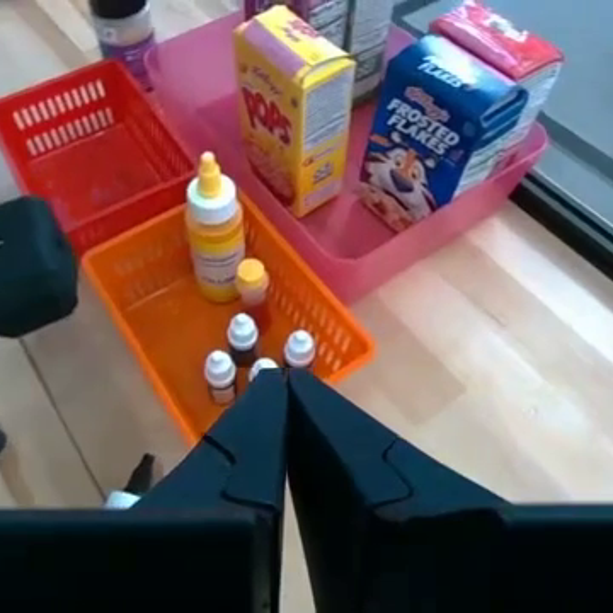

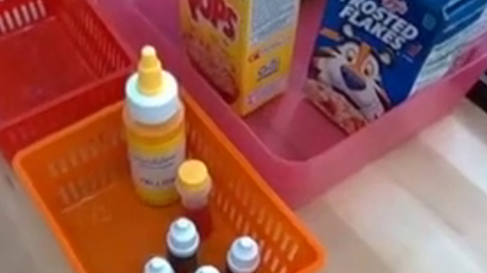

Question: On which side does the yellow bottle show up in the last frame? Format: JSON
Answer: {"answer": "left"}

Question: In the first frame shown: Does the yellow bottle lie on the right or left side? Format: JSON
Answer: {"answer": "left"}

